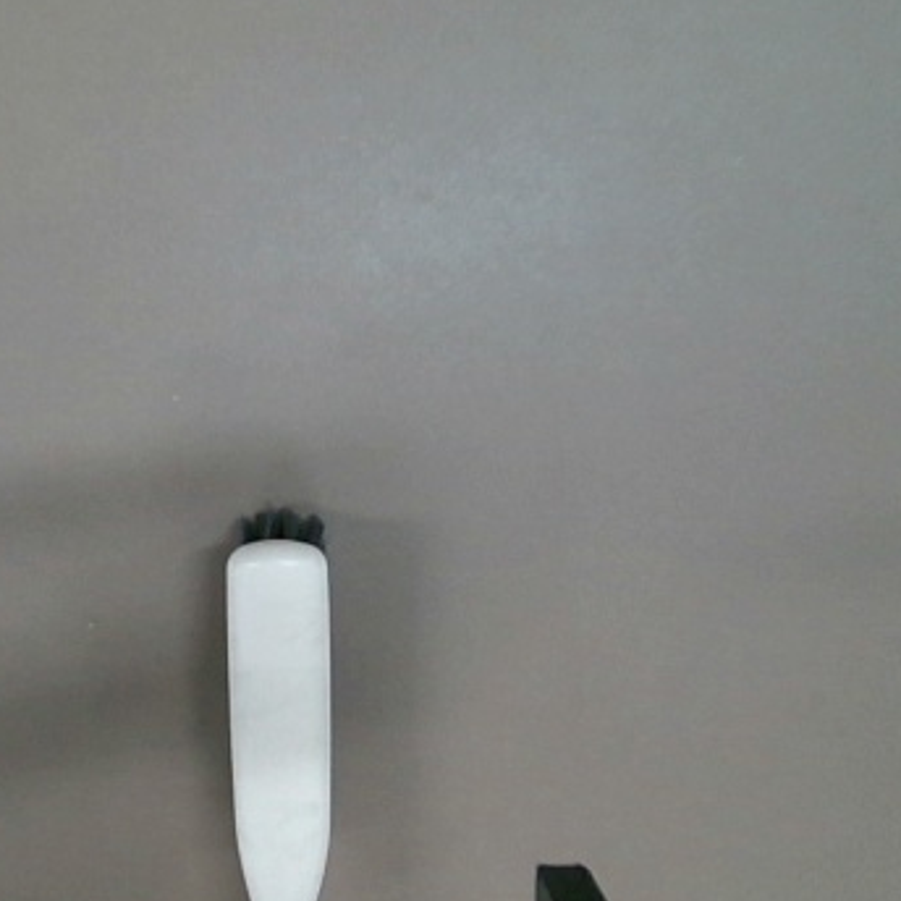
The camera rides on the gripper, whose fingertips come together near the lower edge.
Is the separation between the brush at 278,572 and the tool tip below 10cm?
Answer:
no
